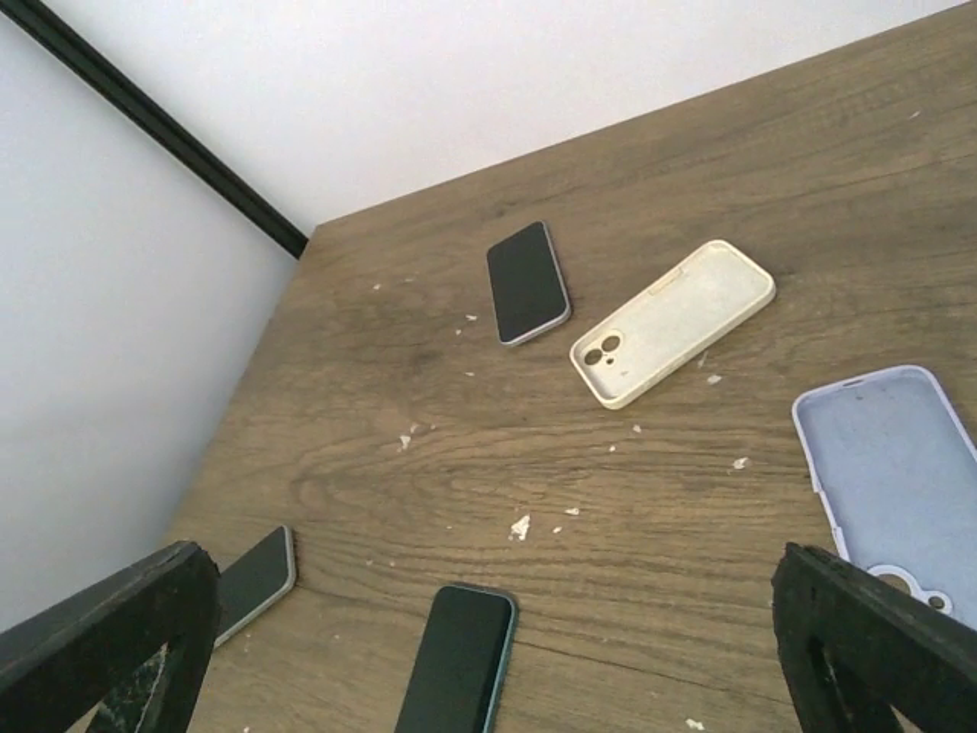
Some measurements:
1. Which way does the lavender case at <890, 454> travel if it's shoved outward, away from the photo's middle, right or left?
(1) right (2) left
(1)
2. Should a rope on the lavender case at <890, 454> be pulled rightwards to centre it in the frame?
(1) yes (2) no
(2)
